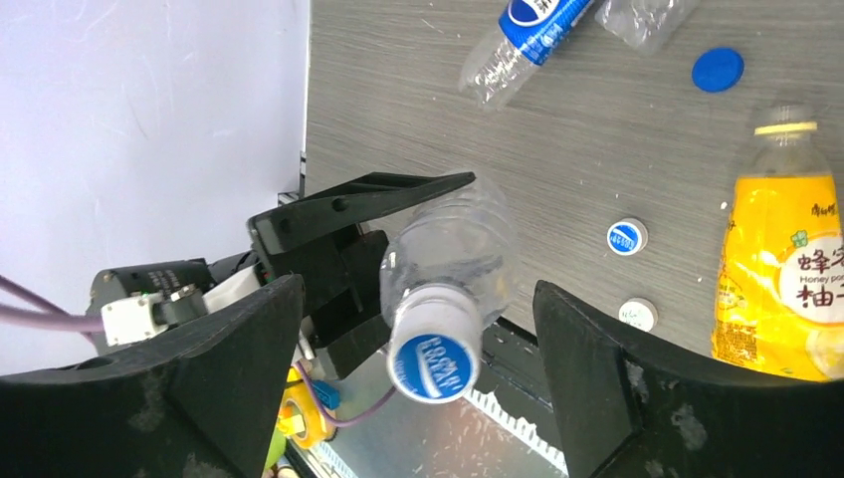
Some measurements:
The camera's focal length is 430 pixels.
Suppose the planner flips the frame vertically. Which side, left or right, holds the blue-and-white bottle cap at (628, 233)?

right

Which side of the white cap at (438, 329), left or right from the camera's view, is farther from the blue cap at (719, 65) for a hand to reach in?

left

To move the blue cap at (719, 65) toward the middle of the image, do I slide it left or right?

left

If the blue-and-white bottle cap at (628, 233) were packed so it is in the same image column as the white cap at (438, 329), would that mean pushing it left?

yes

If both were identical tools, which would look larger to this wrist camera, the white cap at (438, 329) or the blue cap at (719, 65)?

the white cap

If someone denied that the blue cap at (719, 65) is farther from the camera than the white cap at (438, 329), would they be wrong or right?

wrong

